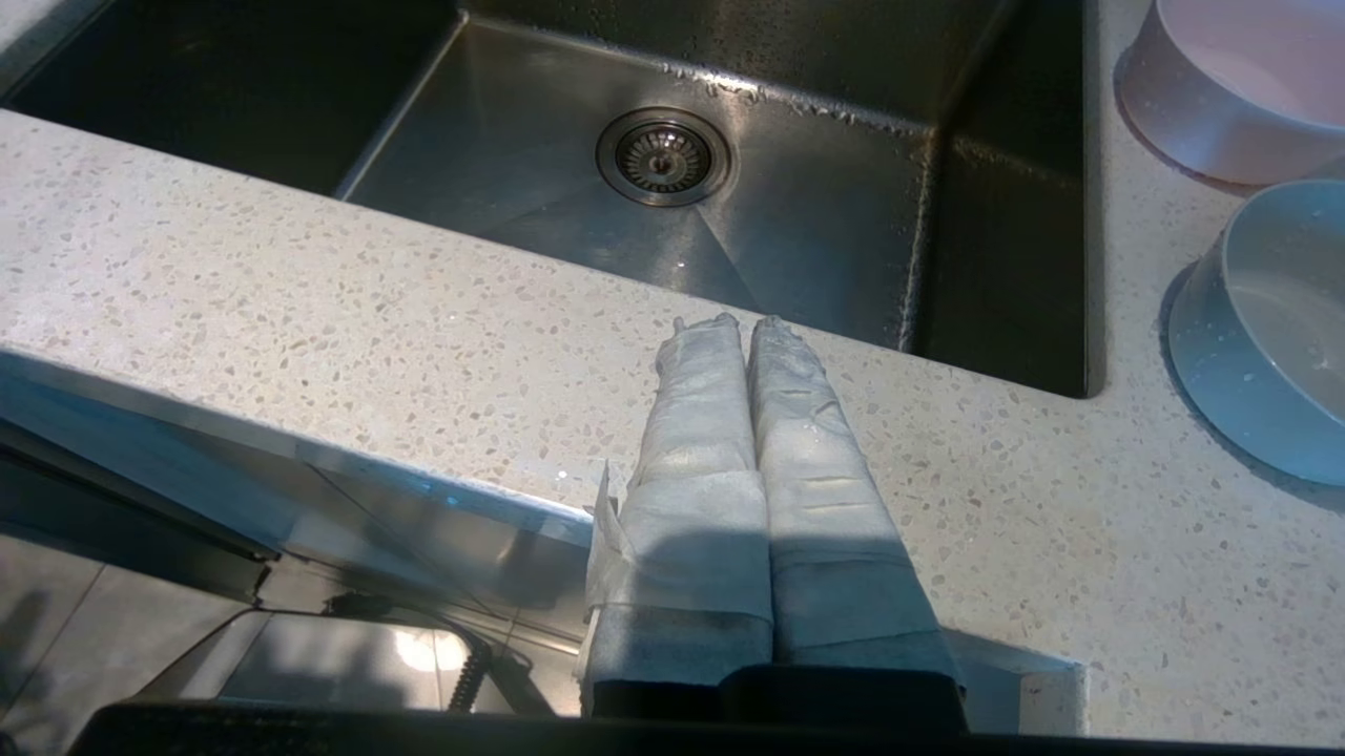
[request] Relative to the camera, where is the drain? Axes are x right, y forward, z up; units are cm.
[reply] (-1.4, 60.5, 21.4)
